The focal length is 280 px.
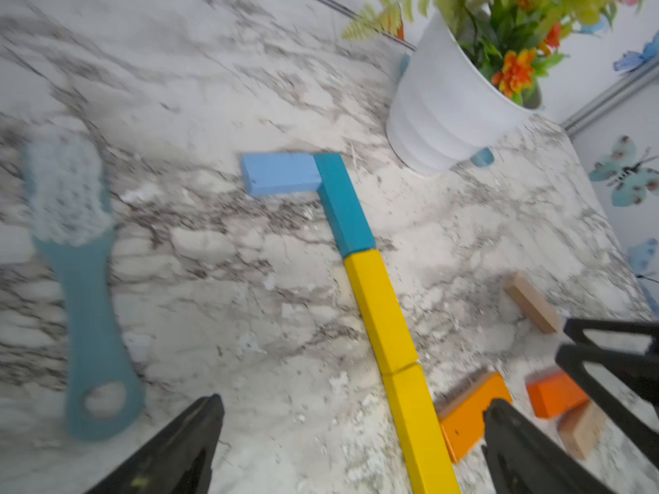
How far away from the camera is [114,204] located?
0.614 feet

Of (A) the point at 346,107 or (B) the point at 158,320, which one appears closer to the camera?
(B) the point at 158,320

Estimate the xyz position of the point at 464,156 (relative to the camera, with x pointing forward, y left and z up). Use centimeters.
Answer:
(28.4, -14.3, 8.9)

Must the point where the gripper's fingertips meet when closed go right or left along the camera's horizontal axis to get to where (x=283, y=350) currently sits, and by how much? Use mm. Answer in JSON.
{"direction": "left", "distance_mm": 38}

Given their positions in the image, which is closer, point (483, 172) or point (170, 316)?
point (170, 316)

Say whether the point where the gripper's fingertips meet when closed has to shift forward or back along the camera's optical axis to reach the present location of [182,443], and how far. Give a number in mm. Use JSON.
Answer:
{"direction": "back", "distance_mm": 18}

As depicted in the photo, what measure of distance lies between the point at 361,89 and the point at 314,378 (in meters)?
0.305

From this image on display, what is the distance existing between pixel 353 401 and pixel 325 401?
2.2 centimetres

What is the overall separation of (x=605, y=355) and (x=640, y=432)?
0.038 metres

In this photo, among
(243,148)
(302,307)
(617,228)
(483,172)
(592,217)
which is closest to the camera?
(302,307)

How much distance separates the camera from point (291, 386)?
187 mm

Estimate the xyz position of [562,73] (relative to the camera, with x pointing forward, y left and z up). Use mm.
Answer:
(537, -477, 331)

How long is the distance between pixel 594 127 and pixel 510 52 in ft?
1.961

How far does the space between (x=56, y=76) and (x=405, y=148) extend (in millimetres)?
284

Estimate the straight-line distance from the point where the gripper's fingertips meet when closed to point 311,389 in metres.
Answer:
0.106

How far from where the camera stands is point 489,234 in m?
0.338

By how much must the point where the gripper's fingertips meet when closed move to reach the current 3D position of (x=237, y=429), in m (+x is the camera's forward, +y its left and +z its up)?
(0.073, 0.061, -0.049)

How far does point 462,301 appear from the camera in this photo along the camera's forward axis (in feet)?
0.909

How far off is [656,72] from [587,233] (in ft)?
1.116

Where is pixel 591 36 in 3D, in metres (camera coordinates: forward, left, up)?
(0.478, -0.479, 0.361)

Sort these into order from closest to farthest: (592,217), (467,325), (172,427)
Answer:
(172,427) → (467,325) → (592,217)

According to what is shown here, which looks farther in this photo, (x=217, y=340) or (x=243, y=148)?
(x=243, y=148)

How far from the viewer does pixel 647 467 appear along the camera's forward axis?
0.295m

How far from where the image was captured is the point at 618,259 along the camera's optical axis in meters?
0.474

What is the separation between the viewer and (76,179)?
0.170 m

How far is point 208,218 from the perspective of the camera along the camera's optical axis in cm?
20.6

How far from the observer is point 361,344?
21.7 centimetres
